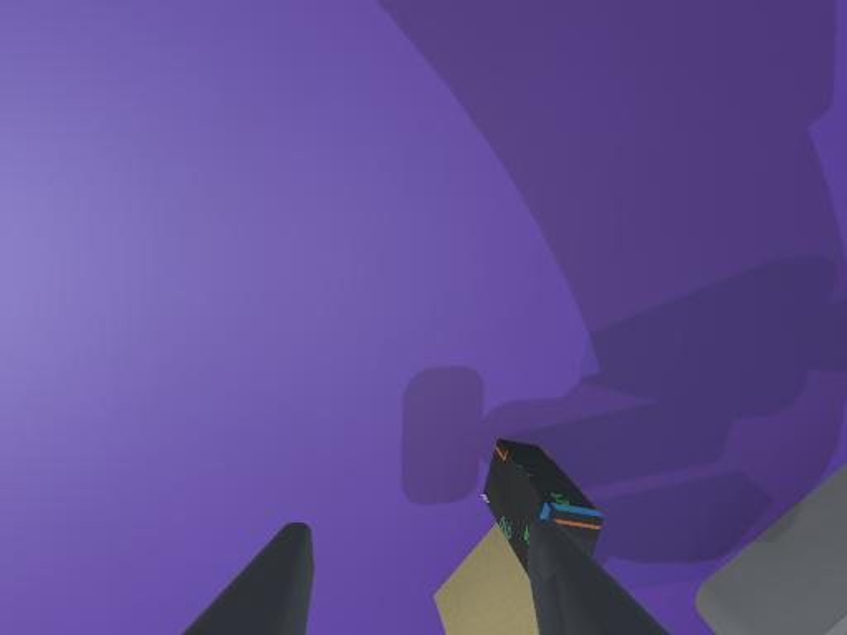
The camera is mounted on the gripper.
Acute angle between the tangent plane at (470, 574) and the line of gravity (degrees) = 0
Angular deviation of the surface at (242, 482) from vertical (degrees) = 90
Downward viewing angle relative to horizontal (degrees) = 75
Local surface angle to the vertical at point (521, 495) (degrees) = 0
